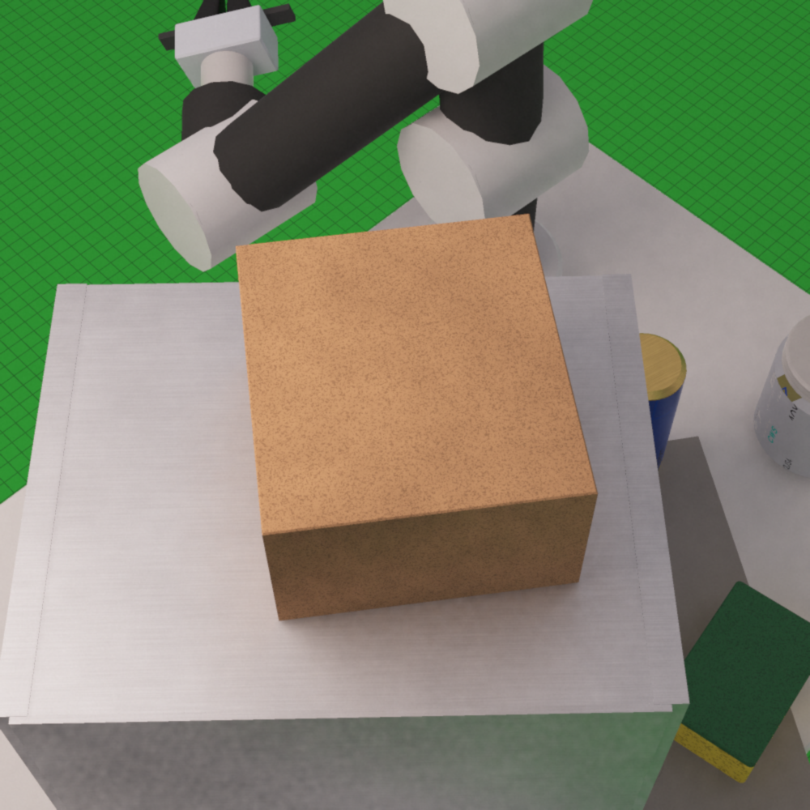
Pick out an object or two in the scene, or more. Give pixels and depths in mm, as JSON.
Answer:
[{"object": "sponge", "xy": [743, 679], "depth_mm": 882}]

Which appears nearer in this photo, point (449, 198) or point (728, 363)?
point (449, 198)

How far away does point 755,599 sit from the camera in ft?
2.993

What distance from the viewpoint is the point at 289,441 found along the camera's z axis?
2.055ft

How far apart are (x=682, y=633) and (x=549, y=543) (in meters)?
0.331

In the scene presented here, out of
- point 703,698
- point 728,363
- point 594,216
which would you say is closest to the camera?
point 703,698

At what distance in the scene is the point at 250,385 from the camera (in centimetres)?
64.3

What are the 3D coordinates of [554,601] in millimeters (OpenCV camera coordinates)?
(73, 96, 680)

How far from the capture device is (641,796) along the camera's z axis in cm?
76.5

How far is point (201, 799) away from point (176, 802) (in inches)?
0.58

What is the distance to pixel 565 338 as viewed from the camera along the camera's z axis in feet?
2.517

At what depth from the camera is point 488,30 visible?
825 mm

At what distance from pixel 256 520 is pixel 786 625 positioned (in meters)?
0.387

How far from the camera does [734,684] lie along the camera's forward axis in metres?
0.880

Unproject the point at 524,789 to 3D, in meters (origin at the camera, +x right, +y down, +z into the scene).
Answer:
(0.064, 0.204, 0.740)

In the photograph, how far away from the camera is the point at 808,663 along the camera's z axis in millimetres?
887

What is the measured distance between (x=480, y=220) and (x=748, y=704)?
375mm

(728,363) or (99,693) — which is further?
(728,363)
